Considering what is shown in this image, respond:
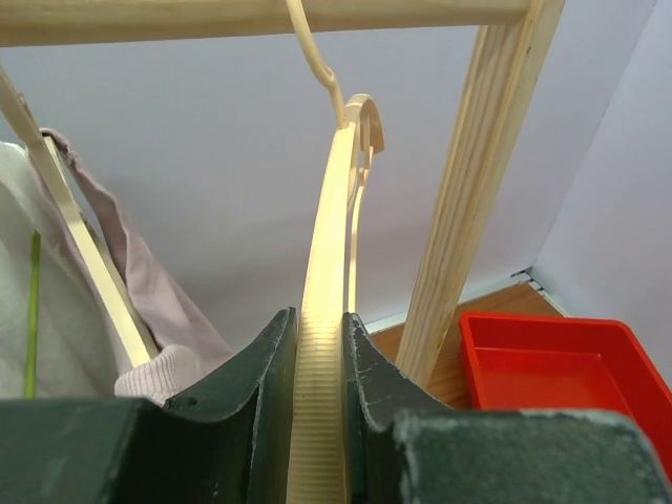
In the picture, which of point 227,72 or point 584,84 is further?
point 584,84

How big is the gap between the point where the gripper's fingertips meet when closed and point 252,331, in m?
0.558

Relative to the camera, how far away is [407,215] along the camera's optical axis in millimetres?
662

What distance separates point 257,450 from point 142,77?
0.410 metres

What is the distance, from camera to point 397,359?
0.495 m

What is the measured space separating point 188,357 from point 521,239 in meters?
0.808

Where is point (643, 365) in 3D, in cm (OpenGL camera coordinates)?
(47.3, -17.4, -63.7)

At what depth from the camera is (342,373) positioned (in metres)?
0.127

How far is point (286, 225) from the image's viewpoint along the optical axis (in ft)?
1.877

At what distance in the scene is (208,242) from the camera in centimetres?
53.7

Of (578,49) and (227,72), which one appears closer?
(227,72)

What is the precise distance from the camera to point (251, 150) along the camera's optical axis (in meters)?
0.482

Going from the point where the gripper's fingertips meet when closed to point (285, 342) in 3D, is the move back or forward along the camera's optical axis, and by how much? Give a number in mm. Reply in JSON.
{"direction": "back", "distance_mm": 32}

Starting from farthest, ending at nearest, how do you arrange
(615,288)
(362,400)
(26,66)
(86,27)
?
(615,288)
(26,66)
(86,27)
(362,400)

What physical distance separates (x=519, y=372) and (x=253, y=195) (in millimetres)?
528

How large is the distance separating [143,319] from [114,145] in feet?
0.770

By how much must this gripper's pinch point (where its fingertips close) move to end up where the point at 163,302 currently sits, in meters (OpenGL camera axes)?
(-0.125, -0.011, -0.154)

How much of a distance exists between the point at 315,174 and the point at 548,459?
0.525 metres

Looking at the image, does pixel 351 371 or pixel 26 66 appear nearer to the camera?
pixel 351 371

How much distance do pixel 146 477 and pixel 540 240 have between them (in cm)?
95.3

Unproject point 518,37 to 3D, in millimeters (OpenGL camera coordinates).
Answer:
(102, 126, -235)

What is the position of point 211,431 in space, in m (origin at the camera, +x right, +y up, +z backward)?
(-0.017, -0.023, -0.052)

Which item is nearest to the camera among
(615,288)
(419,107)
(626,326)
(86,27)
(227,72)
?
(86,27)

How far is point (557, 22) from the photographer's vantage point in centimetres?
22.9

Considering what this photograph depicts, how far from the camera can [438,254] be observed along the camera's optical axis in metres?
0.365

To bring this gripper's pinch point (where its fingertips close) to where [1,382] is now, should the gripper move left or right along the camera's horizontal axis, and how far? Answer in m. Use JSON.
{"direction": "left", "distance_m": 0.171}

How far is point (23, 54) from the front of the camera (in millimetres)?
340
